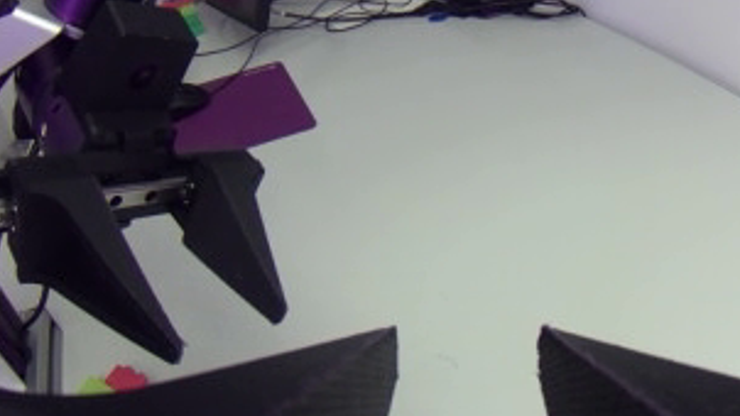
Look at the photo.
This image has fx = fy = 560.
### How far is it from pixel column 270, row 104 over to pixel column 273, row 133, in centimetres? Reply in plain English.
The real-world distance between pixel column 270, row 104 and pixel column 273, row 133 is approximately 8.5cm.

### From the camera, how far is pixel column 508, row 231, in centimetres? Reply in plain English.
The photo places pixel column 508, row 231 at a depth of 49.7cm.

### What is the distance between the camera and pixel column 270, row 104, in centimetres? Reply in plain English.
In this image, the depth of pixel column 270, row 104 is roughly 76.5cm.

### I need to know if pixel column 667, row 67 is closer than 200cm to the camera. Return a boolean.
true

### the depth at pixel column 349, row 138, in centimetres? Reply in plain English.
From the lens, pixel column 349, row 138 is about 66.5cm away.

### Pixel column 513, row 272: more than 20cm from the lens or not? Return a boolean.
true

